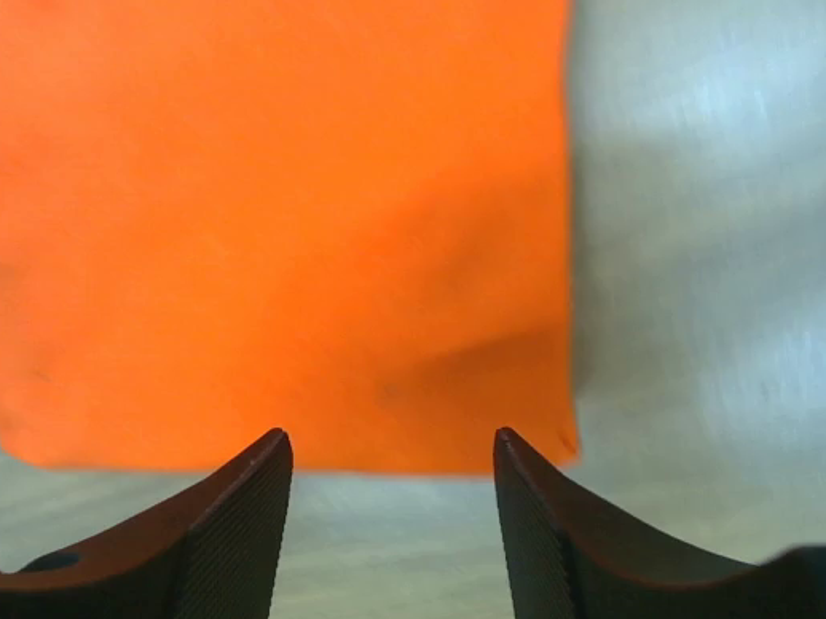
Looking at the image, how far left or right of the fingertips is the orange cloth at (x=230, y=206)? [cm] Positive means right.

-5.3

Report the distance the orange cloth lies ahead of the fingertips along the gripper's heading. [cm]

8.9

